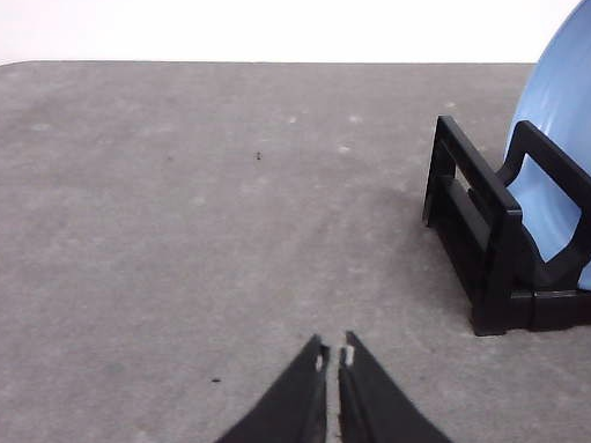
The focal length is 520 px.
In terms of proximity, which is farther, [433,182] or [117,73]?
[117,73]

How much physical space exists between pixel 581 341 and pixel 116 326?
0.248 metres

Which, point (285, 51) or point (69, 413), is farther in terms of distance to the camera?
point (285, 51)

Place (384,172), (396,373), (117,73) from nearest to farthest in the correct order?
1. (396,373)
2. (384,172)
3. (117,73)

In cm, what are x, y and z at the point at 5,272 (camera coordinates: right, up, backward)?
(-17.4, -3.1, -33.2)

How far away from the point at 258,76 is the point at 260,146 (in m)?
0.194

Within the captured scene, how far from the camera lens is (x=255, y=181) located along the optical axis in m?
0.424

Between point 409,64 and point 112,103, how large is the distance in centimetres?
37.2

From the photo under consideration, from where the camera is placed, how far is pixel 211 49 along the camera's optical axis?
0.690 meters

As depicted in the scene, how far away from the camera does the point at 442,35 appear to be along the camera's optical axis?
26.59 inches

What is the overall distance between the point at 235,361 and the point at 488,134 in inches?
13.83

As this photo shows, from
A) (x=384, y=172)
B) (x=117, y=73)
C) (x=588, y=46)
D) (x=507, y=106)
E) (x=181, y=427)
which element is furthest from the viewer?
(x=117, y=73)

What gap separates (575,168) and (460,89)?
35.9 centimetres

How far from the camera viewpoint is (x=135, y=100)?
577 mm

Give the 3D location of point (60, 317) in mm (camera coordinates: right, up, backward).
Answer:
(-127, -52, -297)

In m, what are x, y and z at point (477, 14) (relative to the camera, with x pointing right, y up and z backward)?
(0.232, 0.265, -0.662)

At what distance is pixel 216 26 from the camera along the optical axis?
67.4 centimetres

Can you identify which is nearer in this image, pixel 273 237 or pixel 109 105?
pixel 273 237

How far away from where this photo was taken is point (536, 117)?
0.358 m

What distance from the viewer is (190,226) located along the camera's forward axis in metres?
0.370

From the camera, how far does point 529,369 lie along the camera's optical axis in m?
0.257

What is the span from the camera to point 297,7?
2.166ft

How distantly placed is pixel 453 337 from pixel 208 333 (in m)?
0.131
